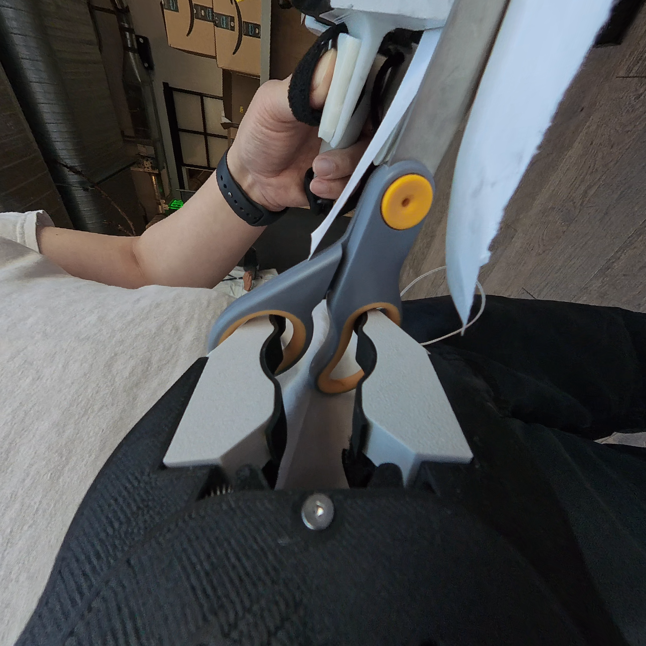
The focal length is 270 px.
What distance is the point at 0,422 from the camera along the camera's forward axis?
0.140m

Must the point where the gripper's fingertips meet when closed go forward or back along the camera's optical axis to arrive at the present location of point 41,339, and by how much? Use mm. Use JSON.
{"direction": "forward", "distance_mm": 25}

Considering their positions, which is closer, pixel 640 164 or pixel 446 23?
pixel 446 23

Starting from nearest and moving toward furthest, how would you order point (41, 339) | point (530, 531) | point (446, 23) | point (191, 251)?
point (530, 531)
point (446, 23)
point (41, 339)
point (191, 251)

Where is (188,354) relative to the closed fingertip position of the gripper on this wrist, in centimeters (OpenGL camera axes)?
(-9.4, -3.5, -3.9)

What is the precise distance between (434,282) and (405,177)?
1.626m

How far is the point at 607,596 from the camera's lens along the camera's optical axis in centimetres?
15.7

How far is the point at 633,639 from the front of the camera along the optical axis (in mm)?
145

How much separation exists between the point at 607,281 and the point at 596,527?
884mm

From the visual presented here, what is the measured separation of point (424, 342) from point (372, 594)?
295 mm

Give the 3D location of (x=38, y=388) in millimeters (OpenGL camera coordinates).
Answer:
(-165, -38, -157)

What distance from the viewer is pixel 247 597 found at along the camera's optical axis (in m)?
0.041

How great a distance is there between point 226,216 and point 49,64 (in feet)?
10.083

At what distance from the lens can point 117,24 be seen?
10.439ft

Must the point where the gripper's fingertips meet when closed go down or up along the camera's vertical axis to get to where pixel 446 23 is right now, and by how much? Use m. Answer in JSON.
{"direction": "up", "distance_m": 0.068}

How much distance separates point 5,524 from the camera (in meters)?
0.116

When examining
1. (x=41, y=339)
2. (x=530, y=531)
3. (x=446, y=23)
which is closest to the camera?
(x=530, y=531)

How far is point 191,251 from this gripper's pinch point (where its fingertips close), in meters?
0.191

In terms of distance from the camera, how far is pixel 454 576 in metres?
0.043

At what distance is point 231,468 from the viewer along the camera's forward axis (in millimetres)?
64

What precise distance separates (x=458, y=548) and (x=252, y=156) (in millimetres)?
227

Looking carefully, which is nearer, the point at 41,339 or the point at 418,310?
the point at 41,339

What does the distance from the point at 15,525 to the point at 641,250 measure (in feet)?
3.745

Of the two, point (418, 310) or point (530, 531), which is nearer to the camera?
point (530, 531)

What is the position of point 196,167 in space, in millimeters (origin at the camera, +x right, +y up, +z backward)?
(-2059, 2530, -4416)

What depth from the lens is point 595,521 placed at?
0.187 m

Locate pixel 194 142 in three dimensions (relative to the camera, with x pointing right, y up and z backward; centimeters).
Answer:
(-199.0, 278.7, -419.2)
